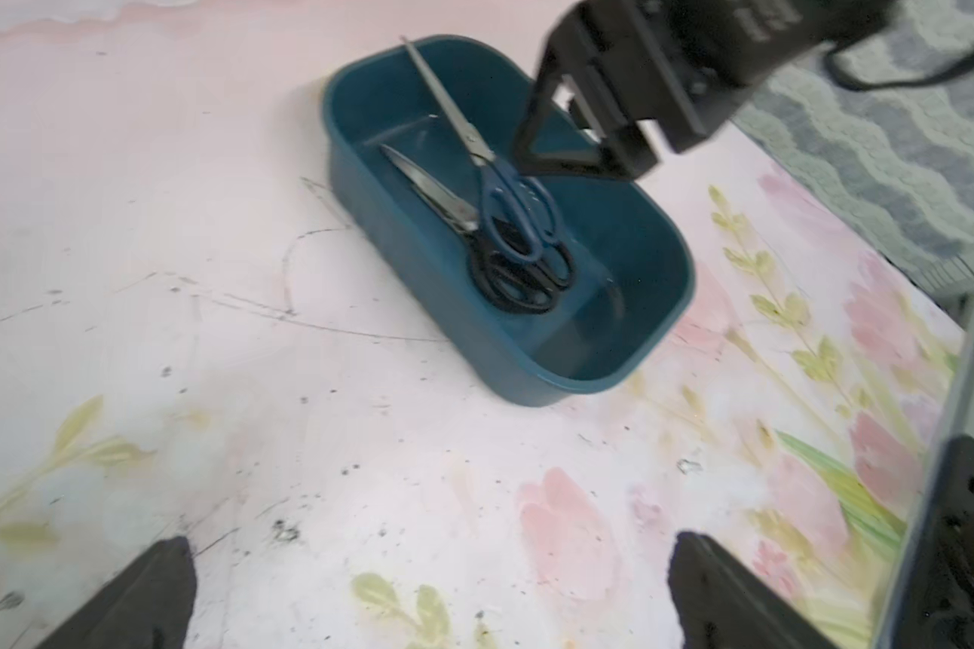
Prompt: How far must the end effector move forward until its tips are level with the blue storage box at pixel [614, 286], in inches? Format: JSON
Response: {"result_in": 10.7}

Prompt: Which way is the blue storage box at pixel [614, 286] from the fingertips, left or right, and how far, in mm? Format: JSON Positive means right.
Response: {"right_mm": 136}

